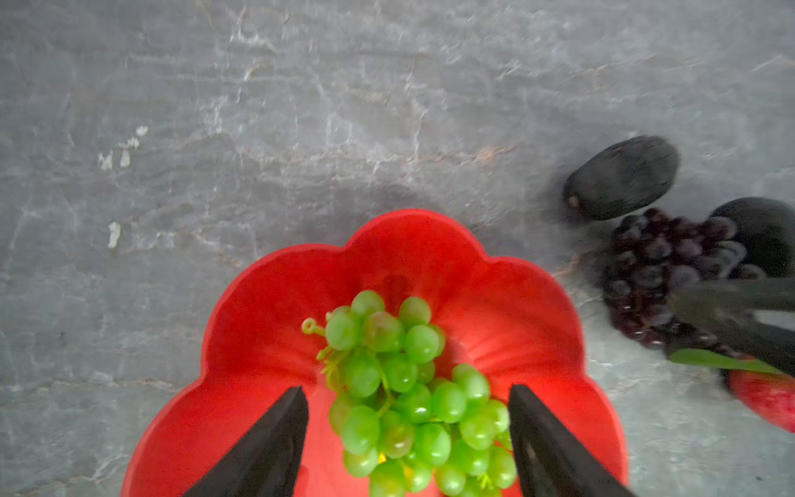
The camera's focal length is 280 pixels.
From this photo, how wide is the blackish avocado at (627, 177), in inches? 1.9 inches or so.
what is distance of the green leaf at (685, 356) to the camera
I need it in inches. 8.6 inches from the camera.
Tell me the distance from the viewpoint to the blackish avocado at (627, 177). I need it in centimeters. Its depth is about 20.4 centimeters.
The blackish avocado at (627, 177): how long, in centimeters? It's 8.8 centimeters long.
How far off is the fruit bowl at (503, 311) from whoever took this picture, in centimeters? Around 19.3 centimeters.
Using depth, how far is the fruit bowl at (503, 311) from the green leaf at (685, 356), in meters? approx 0.161 meters
